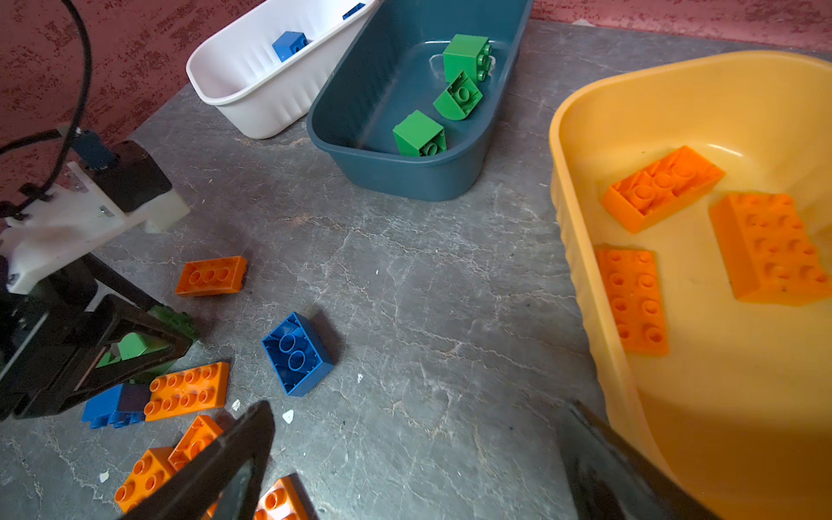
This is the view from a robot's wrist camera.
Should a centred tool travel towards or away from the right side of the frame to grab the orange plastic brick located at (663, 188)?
towards
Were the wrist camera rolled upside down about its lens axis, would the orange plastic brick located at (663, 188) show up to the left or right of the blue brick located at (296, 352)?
left
